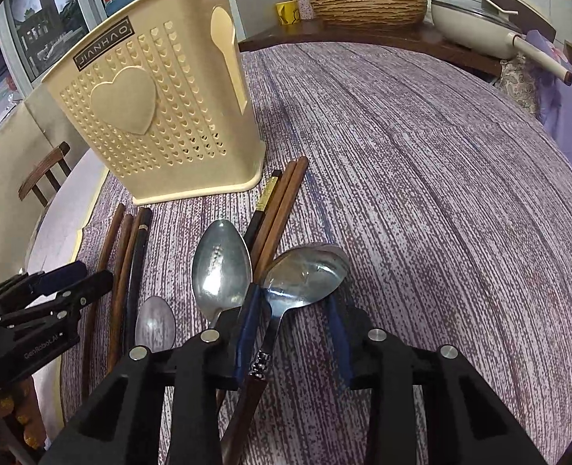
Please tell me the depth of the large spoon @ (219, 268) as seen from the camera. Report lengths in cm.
The camera is 12.2 cm from the large spoon @ (219, 268).

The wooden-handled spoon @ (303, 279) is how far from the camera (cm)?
Depth: 12.0 cm.

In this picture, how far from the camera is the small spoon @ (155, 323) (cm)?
The camera is 13.3 cm from the small spoon @ (155, 323).

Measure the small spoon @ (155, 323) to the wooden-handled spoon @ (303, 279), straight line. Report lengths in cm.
Roughly 10.0 cm.

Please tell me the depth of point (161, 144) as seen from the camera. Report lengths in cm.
Roughly 14.5 cm from the viewpoint.

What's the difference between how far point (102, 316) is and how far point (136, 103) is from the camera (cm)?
Point (102, 316) is farther by 2.8 cm.

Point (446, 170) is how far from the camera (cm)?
15.9 cm.

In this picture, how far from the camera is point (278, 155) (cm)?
Around 19.8 cm.

